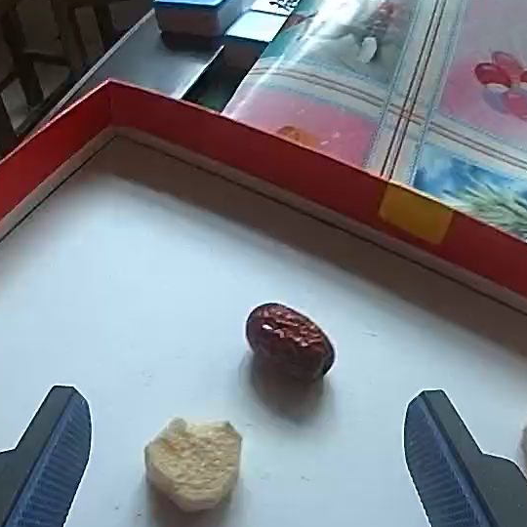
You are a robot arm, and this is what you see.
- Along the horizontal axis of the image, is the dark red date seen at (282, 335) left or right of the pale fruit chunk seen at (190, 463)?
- Right
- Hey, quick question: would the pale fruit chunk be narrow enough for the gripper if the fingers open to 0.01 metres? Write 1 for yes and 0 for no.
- 0
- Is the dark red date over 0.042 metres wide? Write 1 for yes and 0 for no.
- 0
